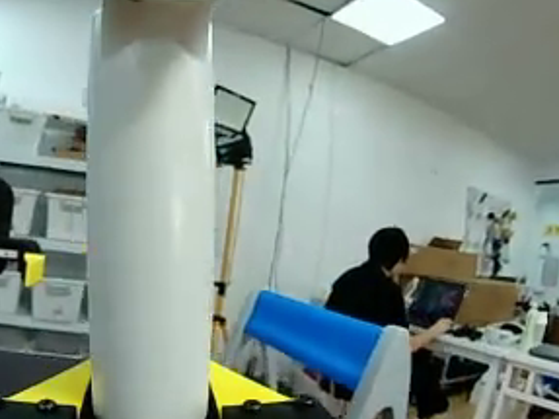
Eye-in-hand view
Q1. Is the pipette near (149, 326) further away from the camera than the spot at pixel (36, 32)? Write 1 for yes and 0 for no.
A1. 0

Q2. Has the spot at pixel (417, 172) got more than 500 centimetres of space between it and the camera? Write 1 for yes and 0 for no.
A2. 0

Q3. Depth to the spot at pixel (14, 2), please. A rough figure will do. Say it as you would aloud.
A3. two hundred eleven centimetres

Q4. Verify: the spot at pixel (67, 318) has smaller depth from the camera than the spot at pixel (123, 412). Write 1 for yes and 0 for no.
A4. 0

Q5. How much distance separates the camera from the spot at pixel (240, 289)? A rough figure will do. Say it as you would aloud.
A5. two hundred eighty-four centimetres

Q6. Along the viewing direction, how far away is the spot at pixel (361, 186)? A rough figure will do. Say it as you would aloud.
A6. three hundred forty-seven centimetres

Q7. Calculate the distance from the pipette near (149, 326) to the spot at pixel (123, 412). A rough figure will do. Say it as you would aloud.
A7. two centimetres

